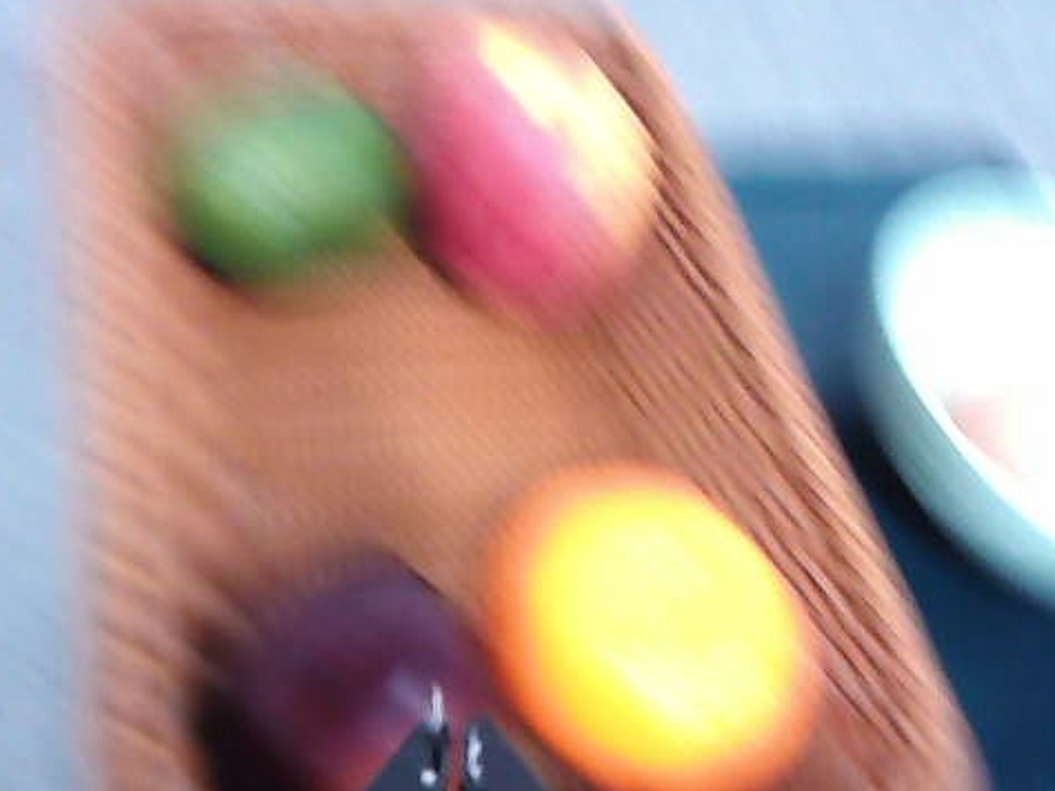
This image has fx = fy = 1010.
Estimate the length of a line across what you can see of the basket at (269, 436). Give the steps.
Actual size ≈ 19.8 cm
Edge pixels: (90, 485), (828, 435)
Apparent size = √((828 - 90)² + (485 - 435)²) = 740 px
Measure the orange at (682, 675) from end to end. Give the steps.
Actual size ≈ 11.1 cm
Edge pixels: (515, 508), (782, 775)
Apparent size = √((782 - 515)² + (775 - 508)²) = 378 px
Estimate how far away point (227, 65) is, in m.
0.346
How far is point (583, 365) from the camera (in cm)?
35.2
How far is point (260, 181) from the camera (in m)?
0.299
